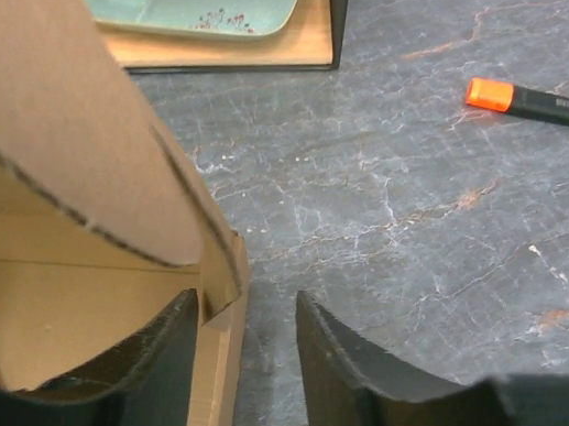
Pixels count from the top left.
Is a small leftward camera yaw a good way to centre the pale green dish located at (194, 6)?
yes
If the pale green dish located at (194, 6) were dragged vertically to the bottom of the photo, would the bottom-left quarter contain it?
yes
